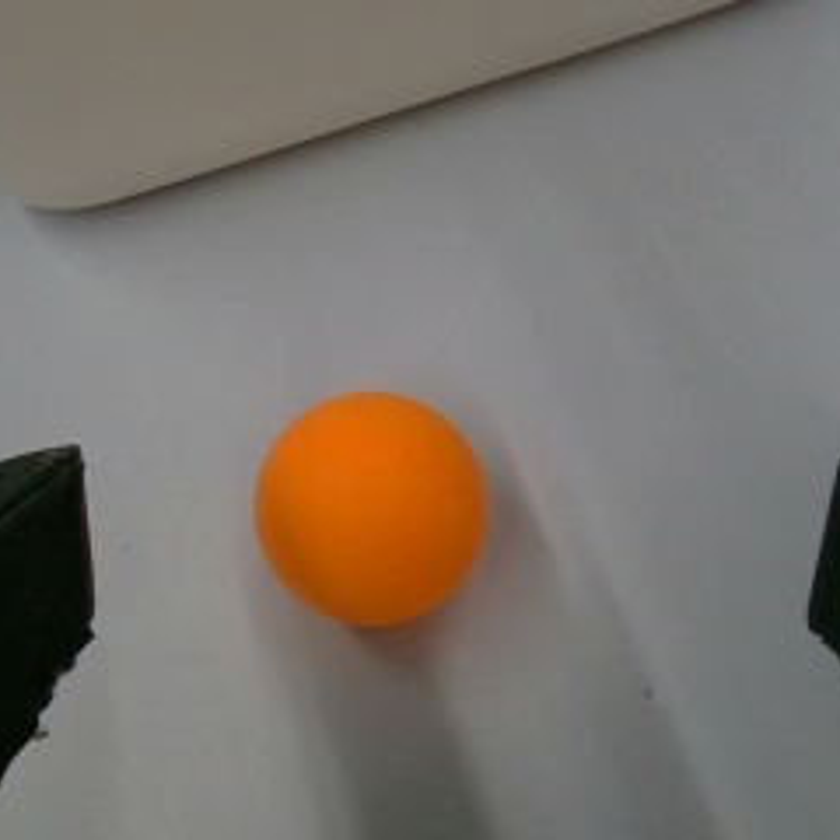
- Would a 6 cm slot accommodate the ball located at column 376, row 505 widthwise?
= yep
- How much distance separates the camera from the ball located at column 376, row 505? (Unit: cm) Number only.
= 11.8
